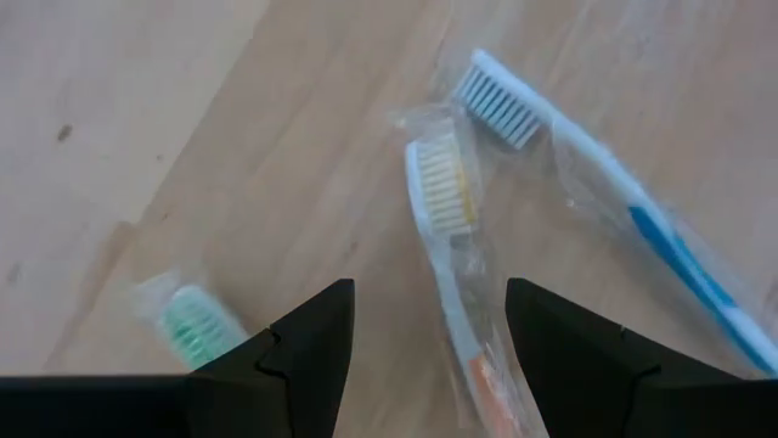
Which way should the camera pan to bring the blue-handled toothbrush seen at (661, 239) to the middle of the frame: left or right?
Right
If the robot shifts sideways to the camera's right, does it go toward or away from the blue-handled toothbrush seen at (661, 239)?
Toward
